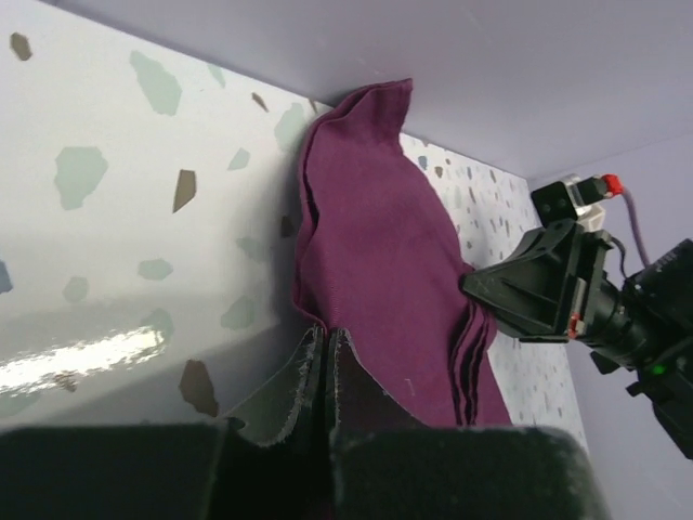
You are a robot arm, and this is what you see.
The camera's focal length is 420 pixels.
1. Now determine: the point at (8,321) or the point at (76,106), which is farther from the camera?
The point at (76,106)
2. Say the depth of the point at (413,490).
30 mm
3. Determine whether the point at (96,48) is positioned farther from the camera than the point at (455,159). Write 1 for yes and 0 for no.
0
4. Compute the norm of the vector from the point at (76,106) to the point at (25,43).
18 mm
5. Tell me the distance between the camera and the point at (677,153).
633 mm
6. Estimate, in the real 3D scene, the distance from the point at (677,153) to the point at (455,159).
457 mm
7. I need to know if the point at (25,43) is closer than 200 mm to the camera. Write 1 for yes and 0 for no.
1
